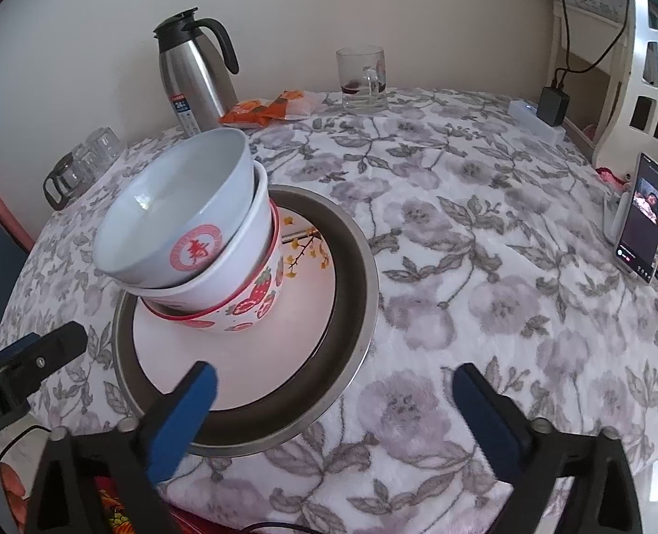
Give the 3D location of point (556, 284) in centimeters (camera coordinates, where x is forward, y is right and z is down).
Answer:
(22.1, 22.7, 1.4)

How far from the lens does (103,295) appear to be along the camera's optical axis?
1.016ft

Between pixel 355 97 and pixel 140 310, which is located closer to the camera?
pixel 140 310

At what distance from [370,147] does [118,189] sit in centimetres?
51.0

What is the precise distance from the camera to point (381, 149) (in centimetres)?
37.3

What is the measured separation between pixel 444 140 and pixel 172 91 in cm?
47.9

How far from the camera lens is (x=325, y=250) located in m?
0.21

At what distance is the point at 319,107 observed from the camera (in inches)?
19.08

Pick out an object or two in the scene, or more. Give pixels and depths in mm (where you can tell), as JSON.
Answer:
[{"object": "metal-rimmed dish", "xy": [369, 287], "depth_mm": 186}, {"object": "steel jug", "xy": [196, 76], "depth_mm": 393}, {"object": "white shelf", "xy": [655, 67]}, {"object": "white plate", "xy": [243, 362], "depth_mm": 176}, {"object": "glass mug", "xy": [364, 76]}, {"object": "phone", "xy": [646, 222]}]

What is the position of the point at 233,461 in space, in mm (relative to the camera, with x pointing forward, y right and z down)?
(183, -78, 155)

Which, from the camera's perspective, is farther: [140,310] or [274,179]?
[274,179]

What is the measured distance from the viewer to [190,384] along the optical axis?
8.2cm

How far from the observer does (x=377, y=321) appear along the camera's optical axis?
0.776 ft

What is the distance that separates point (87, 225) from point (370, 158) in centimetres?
54.6

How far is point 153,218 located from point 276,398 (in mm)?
144

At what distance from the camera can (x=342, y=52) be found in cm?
38.1

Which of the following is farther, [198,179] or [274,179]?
[274,179]

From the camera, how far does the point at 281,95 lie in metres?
0.46
